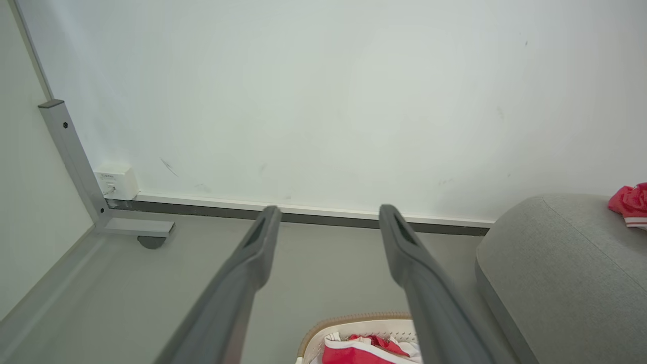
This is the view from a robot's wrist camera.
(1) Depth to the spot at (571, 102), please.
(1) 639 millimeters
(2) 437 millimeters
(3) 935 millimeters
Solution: 1
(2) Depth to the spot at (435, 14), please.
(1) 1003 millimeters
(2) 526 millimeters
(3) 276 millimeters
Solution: 2
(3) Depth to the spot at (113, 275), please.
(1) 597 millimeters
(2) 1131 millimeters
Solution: 1
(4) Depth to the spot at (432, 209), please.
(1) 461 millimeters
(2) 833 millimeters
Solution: 2
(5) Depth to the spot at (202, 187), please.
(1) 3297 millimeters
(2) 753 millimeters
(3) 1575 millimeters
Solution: 2
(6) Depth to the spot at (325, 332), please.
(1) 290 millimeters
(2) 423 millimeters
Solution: 2
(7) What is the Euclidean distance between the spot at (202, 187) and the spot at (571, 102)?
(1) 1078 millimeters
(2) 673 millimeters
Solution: 1
